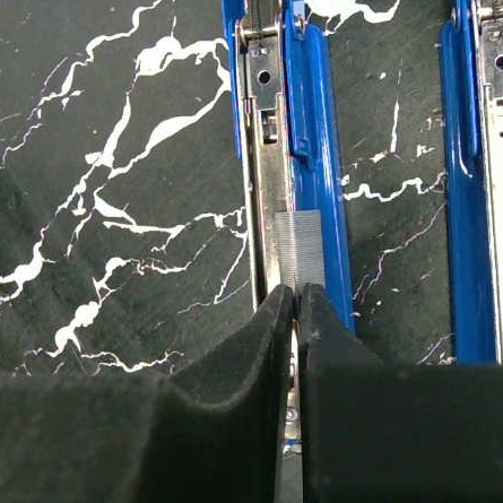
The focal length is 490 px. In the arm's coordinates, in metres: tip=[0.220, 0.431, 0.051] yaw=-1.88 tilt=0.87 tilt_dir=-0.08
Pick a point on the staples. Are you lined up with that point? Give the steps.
Staples: at (297, 249)
Spot straight below the gripper: (323, 281)
Gap right in the image ≈ 0.000 m
Gap up in the image ≈ 0.014 m
Image right, in the arm's axes = (cos(yaw), sin(yaw)) = (cos(-1.88), sin(-1.88)) = (-0.304, -0.953)
Image up, in the arm's axes = (-sin(yaw), cos(yaw)) = (0.953, -0.304)
Move = gap right × image right + gap up × image up = 0.000 × (-0.304, -0.953) + 0.014 × (0.953, -0.304) = (0.013, -0.004) m
Goal = tip + move = (0.220, 0.431) + (0.013, -0.004) = (0.233, 0.427) m
Distance to move = √(0.013² + (-0.004)²) = 0.014 m
Lined up (within 0.02 m)? 0.014 < 0.02, so yes
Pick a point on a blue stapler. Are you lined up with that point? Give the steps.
Blue stapler: at (311, 130)
Spot straight below the gripper: (323, 281)
Gap right in the image ≈ 0.001 m
Gap up in the image ≈ 0.052 m
Image right, in the arm's axes = (cos(yaw), sin(yaw)) = (cos(-1.88), sin(-1.88)) = (-0.304, -0.953)
Image up, in the arm's axes = (-sin(yaw), cos(yaw)) = (0.953, -0.304)
Move = gap right × image right + gap up × image up = 0.001 × (-0.304, -0.953) + 0.052 × (0.953, -0.304) = (0.049, -0.017) m
Goal = tip + move = (0.220, 0.431) + (0.049, -0.017) = (0.269, 0.414) m
Distance to move = √(0.049² + (-0.017)²) = 0.052 m
Lined up (within 0.02 m)? 0.052 ≥ 0.02, so no
